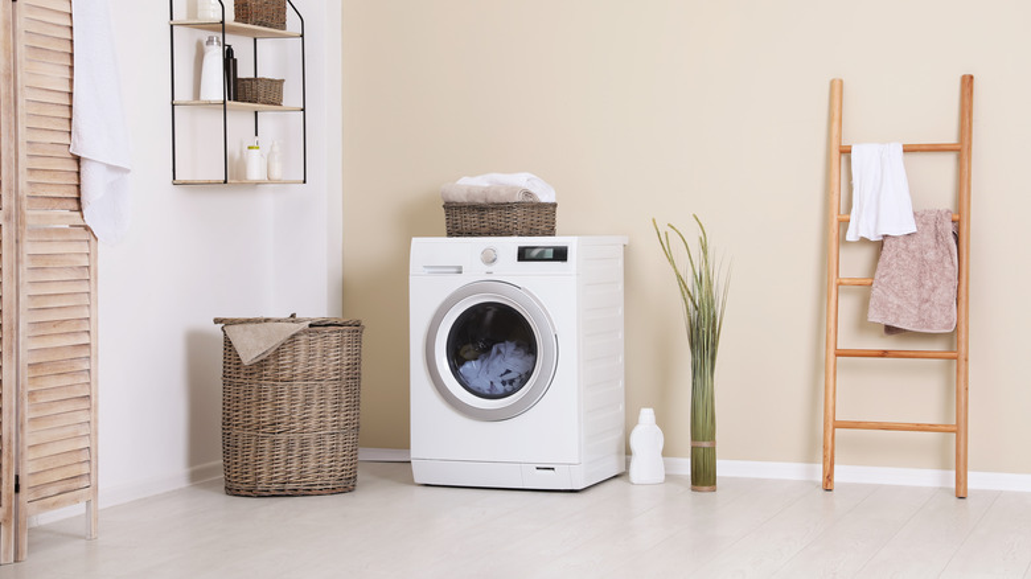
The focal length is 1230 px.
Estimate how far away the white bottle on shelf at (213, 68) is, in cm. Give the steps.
Opposite edges: (211, 35), (211, 102)
Physical size ≈ 21.8 cm
Apparent size = 102 − 35 = 67 px
Depth = focal length × physical size / apparent size = 1230 × 21.8 / 67 = 400.2 cm
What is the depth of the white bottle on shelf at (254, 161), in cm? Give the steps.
Opposite edges: (254, 136), (256, 181)
Physical size ≈ 15.2 cm
Apparent size = √((256 − 254)² + (181 − 136)²) = 45 px
Depth = focal length × physical size / apparent size = 1230 × 15.2 / 45 = 415.5 cm
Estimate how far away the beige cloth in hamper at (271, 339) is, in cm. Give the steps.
Opposite edges: (224, 329), (309, 322)
Physical size ≈ 26.4 cm
Apparent size = √((309 − 224)² + (329 − 322)²) = 85 px
Depth = focal length × physical size / apparent size = 1230 × 26.4 / 85 = 382.0 cm
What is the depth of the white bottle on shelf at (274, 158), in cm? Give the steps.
Opposite edges: (275, 140), (274, 181)
Physical size ≈ 14.1 cm
Apparent size = √((275 − 274)² + (181 − 140)²) = 41 px
Depth = focal length × physical size / apparent size = 1230 × 14.1 / 41 = 423.0 cm
